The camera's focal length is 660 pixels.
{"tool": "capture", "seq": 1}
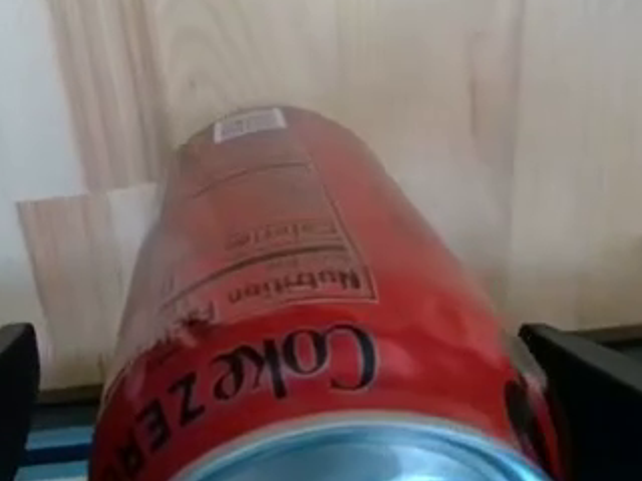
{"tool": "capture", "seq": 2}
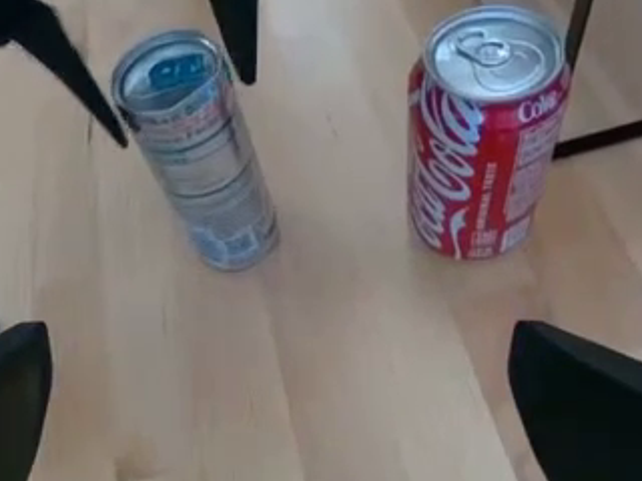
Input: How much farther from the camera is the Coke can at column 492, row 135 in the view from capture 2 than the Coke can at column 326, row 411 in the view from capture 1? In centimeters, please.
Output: 19.4cm
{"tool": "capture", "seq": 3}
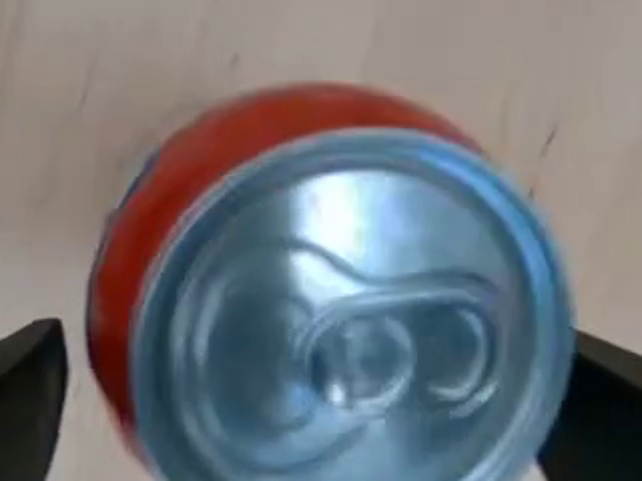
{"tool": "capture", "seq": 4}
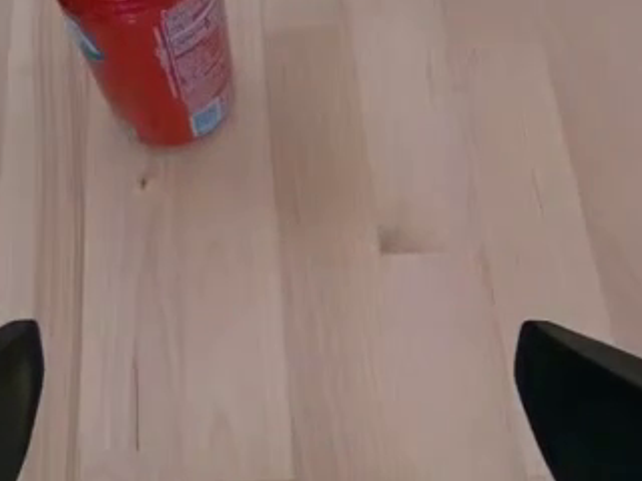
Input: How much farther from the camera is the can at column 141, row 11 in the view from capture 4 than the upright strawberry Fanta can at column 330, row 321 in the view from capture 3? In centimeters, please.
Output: 15.4cm
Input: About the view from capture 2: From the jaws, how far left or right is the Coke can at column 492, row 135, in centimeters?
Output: Right 9.6cm
